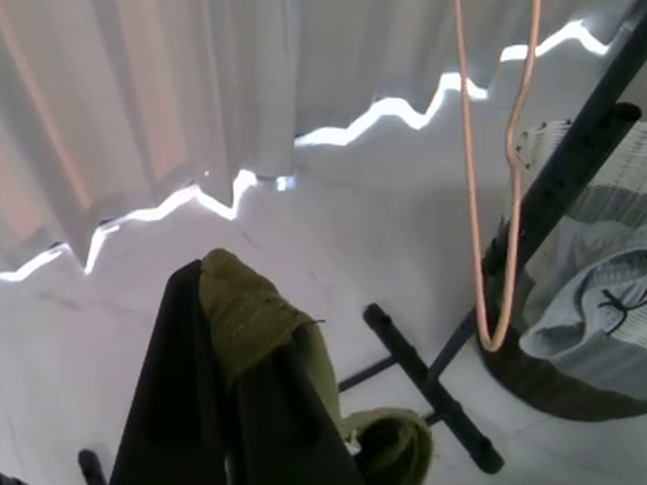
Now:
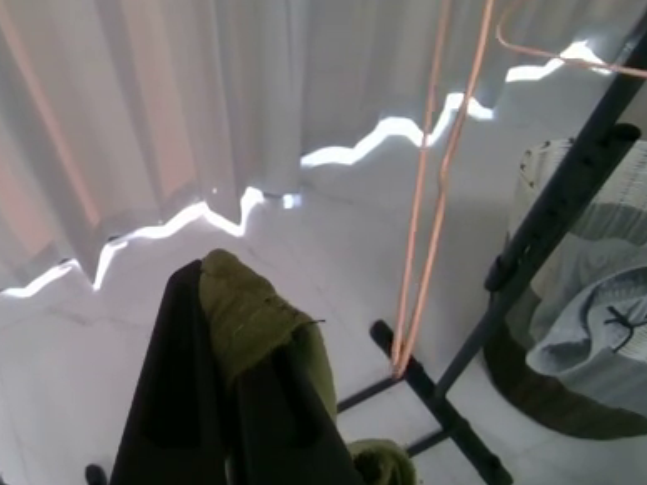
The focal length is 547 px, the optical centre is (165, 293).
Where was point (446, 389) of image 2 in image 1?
[438, 372]
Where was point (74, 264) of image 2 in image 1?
[65, 247]
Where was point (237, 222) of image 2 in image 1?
[229, 204]
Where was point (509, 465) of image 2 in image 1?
[500, 447]
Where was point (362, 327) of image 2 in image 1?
[356, 311]
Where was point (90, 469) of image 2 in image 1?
[84, 454]
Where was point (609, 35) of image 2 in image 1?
[605, 14]
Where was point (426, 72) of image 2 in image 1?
[420, 53]
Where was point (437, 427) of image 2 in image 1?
[430, 410]
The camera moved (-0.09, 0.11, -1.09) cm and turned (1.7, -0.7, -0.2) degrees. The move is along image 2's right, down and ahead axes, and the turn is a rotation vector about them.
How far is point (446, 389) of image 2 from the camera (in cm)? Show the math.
Match in image 1: (438, 372)
Lens distortion: small
With the camera's turn undone = (438, 372) rotated by (-1.7, 0.7, 0.2) degrees = (447, 390)
Disparity in x = 447 − 446 = 1 px, too small to triangulate
Estimated depth ≈ 104.8 cm
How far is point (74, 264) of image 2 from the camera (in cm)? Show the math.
Match in image 1: (65, 247)
Lens distortion: small
With the camera's turn undone = (65, 247) rotated by (-1.7, 0.7, 0.2) degrees = (72, 263)
Disparity in x = 72 − 74 = -2 px, too small to triangulate
Estimated depth ≈ 143.1 cm
